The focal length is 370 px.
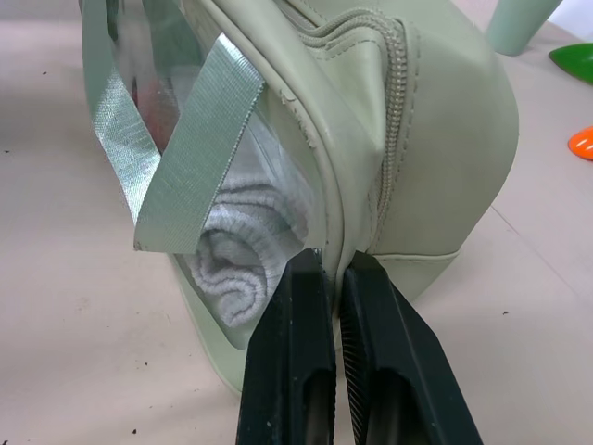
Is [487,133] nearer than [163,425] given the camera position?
Yes

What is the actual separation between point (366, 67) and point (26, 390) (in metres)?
0.19

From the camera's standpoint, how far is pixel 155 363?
17.3cm

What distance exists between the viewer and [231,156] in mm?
94

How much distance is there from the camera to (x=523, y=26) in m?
0.45

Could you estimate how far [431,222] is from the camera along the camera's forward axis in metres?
0.12

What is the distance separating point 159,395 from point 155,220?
0.10m

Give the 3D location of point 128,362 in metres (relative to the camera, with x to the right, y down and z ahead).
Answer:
(-0.078, 0.067, 0.172)

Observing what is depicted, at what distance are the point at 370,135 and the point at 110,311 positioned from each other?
16.4 cm

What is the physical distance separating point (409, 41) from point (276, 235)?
0.08 meters

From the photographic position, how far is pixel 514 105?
104 millimetres

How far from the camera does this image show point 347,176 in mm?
77

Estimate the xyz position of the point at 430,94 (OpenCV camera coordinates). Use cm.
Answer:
(3.5, -3.2, 9.2)

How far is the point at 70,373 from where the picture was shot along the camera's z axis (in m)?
0.17

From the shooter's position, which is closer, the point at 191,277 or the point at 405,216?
the point at 405,216

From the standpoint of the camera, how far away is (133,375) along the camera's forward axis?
0.17 metres

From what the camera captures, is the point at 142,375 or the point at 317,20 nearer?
the point at 317,20

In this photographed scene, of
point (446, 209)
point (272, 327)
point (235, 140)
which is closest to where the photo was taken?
point (272, 327)

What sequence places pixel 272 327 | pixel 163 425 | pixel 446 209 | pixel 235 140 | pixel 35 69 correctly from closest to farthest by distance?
1. pixel 272 327
2. pixel 235 140
3. pixel 446 209
4. pixel 163 425
5. pixel 35 69

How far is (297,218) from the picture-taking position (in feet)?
0.45

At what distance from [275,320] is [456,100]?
0.07 meters

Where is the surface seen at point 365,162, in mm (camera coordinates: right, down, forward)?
(16, -13, 81)
